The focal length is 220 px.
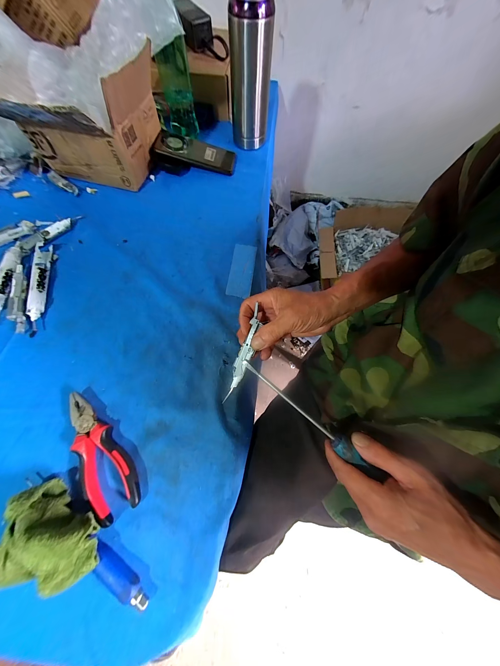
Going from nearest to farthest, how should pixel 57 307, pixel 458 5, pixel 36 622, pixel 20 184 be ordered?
pixel 36 622, pixel 57 307, pixel 20 184, pixel 458 5

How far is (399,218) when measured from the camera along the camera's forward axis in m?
0.946

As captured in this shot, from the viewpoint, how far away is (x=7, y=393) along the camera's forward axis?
309 millimetres

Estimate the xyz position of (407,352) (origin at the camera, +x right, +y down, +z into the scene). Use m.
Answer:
(0.208, 0.026, 0.293)

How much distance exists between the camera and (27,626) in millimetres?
219

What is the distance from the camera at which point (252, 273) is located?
0.394 m

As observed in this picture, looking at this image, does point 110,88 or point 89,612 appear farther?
point 110,88

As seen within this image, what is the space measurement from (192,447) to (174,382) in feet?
0.294

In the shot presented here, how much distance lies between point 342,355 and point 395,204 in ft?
3.178

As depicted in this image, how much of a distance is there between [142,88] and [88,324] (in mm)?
418

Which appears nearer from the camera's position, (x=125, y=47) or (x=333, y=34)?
(x=125, y=47)

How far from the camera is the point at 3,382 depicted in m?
0.314

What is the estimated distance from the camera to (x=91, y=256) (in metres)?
0.401

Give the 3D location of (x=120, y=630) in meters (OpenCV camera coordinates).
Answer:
(-0.128, 0.296, 0.220)

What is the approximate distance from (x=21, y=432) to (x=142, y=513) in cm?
19.5

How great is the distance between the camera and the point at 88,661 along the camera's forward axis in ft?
0.695

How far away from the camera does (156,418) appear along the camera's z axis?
29.9 cm

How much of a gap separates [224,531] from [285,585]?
0.766 meters

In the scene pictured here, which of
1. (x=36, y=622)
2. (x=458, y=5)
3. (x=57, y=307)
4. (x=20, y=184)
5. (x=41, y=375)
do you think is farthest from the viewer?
(x=458, y=5)

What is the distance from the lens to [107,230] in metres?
0.427

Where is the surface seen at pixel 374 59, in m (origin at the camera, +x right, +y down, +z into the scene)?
(0.343, -0.751, 0.609)

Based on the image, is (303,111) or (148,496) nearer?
(148,496)

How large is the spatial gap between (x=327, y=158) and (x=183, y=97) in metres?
0.609
